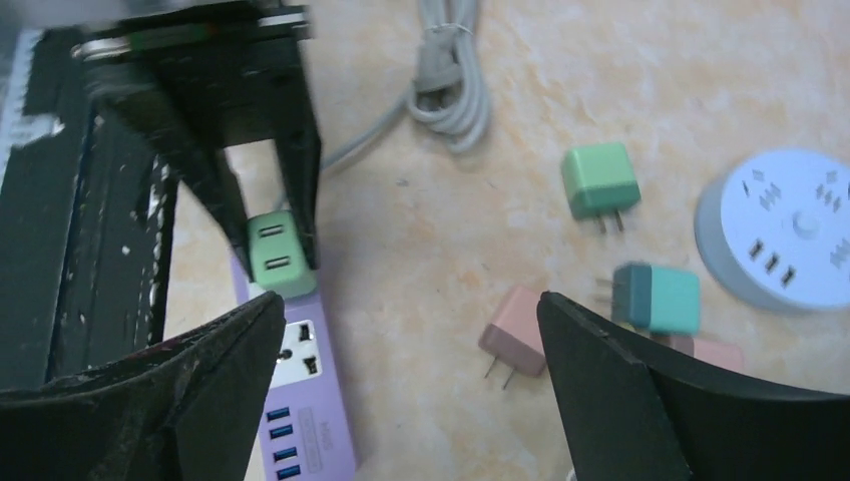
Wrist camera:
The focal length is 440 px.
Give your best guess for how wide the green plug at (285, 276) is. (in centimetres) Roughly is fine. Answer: That'd be about 3 centimetres.
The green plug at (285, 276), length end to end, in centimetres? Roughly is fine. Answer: It measures roughly 5 centimetres.
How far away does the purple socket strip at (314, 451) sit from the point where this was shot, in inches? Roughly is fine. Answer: 9 inches.
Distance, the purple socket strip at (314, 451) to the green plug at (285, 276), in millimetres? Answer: 102 millimetres or so.
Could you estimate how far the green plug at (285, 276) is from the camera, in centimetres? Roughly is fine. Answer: The green plug at (285, 276) sits about 22 centimetres away.
